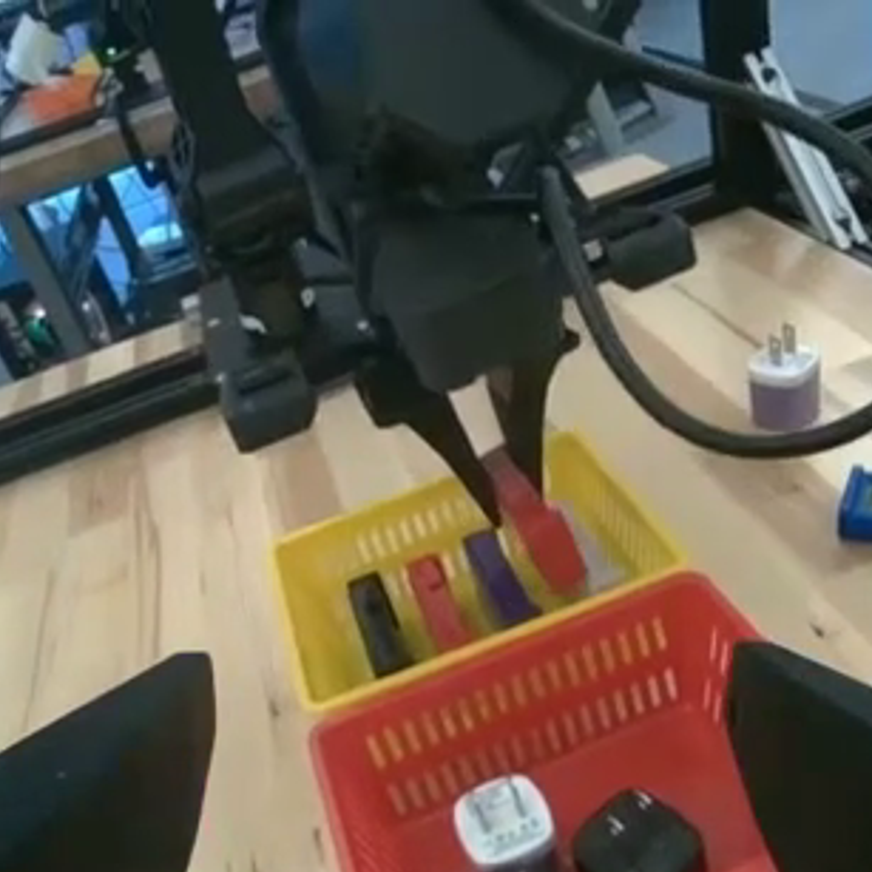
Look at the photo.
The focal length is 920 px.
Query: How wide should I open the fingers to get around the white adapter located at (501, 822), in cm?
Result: 2.9
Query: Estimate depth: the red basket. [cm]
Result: 34.2
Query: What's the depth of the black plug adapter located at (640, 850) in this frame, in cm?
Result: 27.2
